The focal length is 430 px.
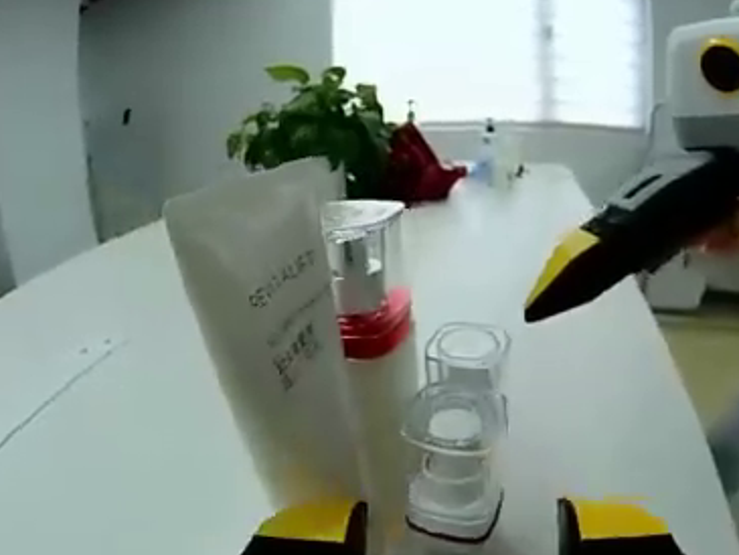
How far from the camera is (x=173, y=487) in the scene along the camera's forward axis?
0.25 m

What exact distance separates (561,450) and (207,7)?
323.0 centimetres

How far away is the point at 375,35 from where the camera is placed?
7.410 ft

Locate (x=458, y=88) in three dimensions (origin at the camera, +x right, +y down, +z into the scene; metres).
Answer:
(0.463, -1.079, 2.235)

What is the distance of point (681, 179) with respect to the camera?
0.16 m

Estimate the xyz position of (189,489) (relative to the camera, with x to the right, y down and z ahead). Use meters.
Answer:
(-0.127, 0.136, 0.246)

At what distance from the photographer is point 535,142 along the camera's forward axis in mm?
2167

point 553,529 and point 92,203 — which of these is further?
point 92,203

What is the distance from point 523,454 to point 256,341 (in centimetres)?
21.5

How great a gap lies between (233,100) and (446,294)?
2.61 meters

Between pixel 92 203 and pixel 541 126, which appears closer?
pixel 541 126

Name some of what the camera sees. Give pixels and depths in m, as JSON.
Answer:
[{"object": "red-collared pump bottle", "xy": [367, 308], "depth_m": 0.156}, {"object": "soft tube", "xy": [274, 335], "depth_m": 0.106}]

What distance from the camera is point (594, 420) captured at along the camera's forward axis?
0.26 m

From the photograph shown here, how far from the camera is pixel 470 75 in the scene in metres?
2.19

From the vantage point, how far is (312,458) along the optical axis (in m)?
0.12

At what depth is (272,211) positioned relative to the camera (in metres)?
0.11

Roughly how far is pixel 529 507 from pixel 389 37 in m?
2.55

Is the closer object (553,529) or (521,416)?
(553,529)
